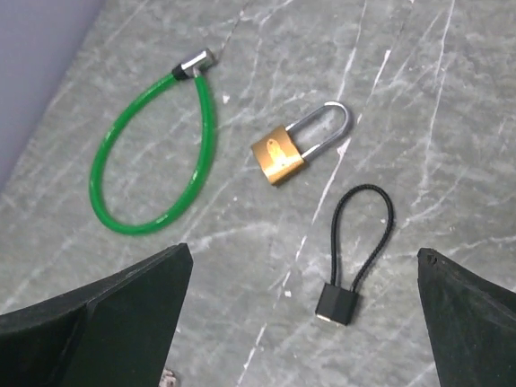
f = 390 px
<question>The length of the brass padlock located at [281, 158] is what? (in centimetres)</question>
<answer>About 11.5 cm</answer>
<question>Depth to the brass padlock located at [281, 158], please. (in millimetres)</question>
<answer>About 426 mm</answer>
